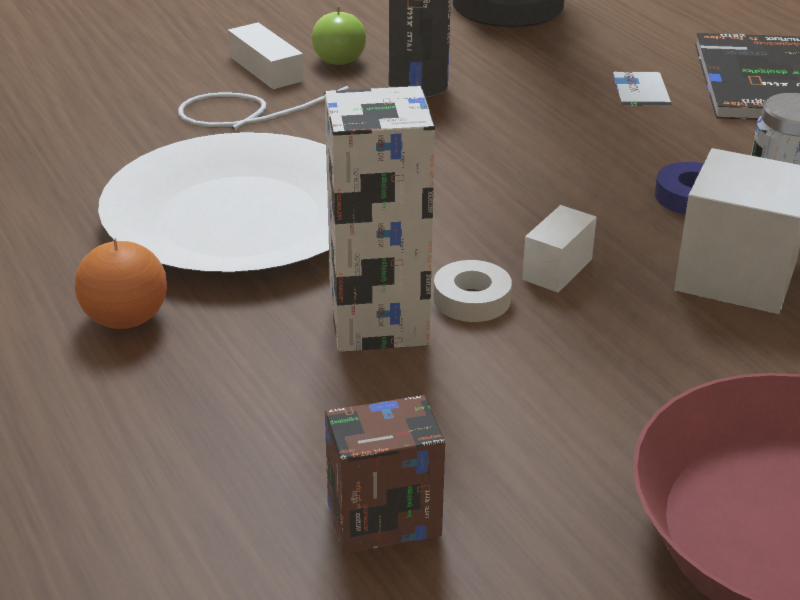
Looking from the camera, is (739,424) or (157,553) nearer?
(157,553)

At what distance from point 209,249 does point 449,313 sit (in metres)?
0.233

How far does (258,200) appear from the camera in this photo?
1.241 m

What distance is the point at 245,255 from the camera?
3.811 ft

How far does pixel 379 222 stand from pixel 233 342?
16.9cm

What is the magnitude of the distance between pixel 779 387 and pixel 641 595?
21.2cm

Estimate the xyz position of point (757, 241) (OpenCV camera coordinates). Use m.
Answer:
(0.293, -0.048, 1.071)

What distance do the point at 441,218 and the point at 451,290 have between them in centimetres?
14.9

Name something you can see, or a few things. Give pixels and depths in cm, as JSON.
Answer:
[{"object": "box", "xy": [384, 473], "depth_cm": 83.6}]

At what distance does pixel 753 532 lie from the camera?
882 mm

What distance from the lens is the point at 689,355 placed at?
1052 mm

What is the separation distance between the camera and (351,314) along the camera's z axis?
1.032 meters

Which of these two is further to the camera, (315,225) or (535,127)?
(535,127)

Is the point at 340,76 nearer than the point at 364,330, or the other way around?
the point at 364,330

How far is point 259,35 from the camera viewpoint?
4.883 feet

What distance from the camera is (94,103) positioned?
141.8 cm

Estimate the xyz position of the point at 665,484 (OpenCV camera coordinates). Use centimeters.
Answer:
(18.5, 12.9, 91.0)

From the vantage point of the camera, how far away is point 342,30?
4.805 ft
